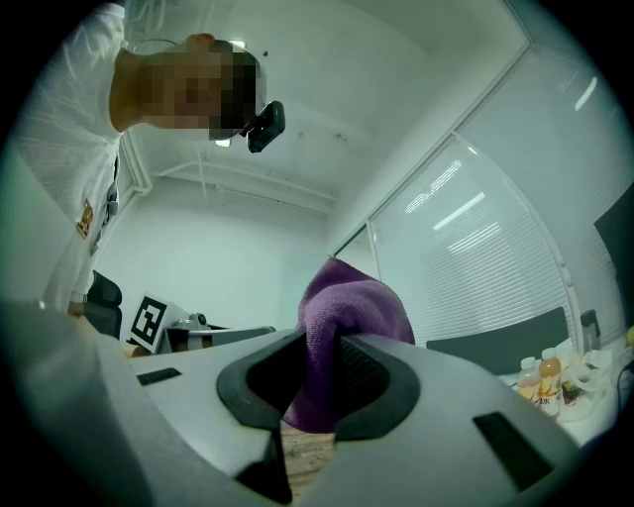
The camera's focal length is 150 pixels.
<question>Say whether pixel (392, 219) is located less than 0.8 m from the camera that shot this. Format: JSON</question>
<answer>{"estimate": false}</answer>
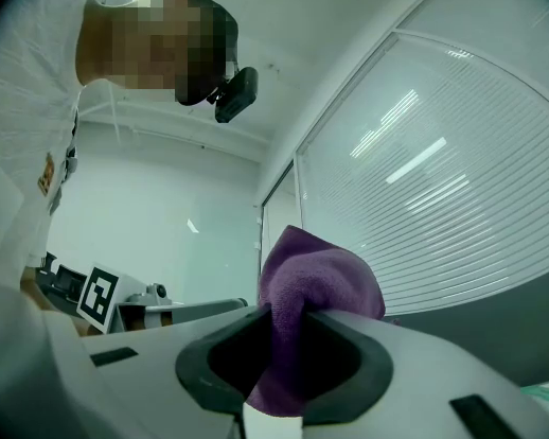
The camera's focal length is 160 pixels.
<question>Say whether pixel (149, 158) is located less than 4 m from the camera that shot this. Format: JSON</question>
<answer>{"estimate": true}</answer>
